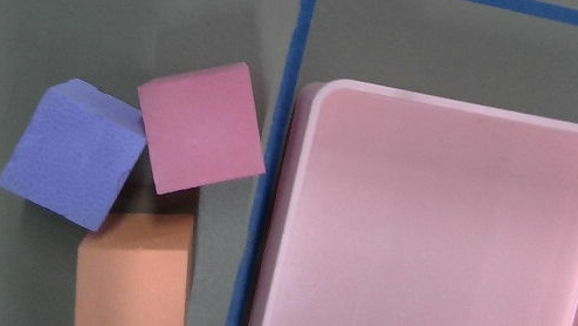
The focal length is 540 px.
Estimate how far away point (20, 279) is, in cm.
35.4
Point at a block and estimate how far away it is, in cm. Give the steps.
Position in the image: (76, 153)
Edge pixels: (46, 208), (108, 95)
Size in the image = √((108 - 46)² + (208 - 95)²) = 129 px
Physical size ≈ 7.5 cm
Distance from the camera = focal length × physical size / size in the image = 540 × 7.5 / 129 = 31.4 cm
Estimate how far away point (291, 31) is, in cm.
34.7
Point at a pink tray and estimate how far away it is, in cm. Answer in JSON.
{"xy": [448, 232], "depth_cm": 36.5}
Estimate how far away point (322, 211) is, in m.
0.359
